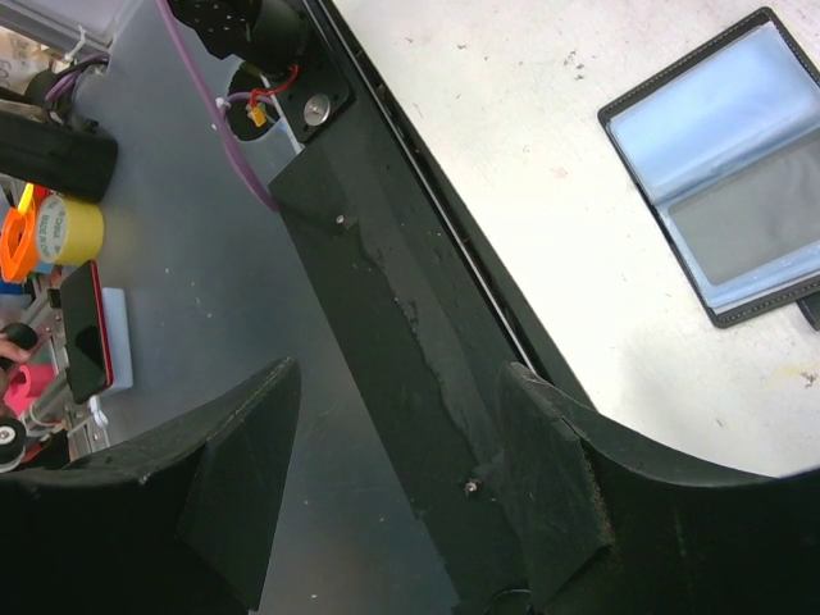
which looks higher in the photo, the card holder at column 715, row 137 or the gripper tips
the card holder at column 715, row 137
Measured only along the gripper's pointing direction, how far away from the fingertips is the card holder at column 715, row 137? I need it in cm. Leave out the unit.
18.5
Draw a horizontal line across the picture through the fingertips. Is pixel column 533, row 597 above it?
no
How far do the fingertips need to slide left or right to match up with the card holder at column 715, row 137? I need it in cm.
right by 18.5
